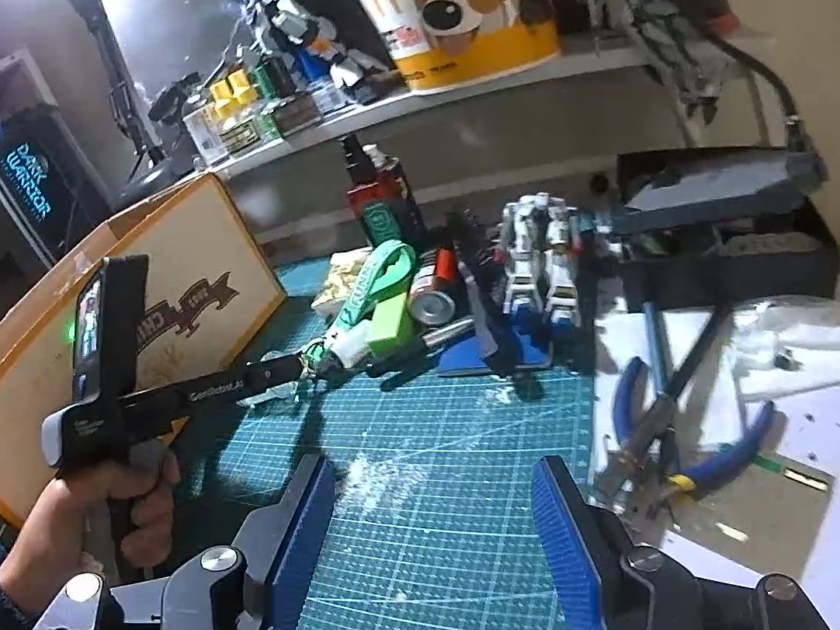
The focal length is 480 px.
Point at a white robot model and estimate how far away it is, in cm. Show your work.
Location: (539, 226)
Edge pixels: (507, 261), (575, 260)
Size in pixels = √((575 − 507)² + (261 − 260)²) = 68 px
Real size ≈ 4.5 cm
Distance from the camera = focal length × real size / size in pixels = 480 × 4.5 / 68 = 31.8 cm
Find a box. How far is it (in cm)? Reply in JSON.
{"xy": [215, 290], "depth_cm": 40.1}
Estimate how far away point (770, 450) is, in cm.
18.7
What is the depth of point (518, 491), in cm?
22.9
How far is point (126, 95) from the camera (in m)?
0.496
